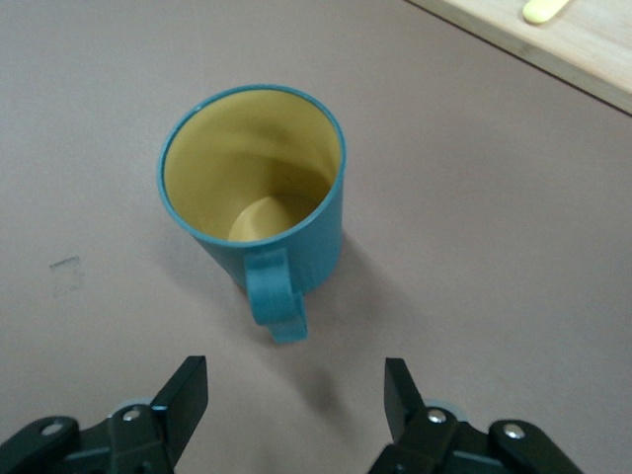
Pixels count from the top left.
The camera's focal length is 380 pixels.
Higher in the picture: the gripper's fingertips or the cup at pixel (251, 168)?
the cup at pixel (251, 168)
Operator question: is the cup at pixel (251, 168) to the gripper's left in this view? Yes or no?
yes
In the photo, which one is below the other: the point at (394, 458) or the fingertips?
the point at (394, 458)
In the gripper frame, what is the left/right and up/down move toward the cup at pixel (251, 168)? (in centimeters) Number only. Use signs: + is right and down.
[-2.9, -9.9]
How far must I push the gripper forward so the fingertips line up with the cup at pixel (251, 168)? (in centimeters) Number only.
6.8
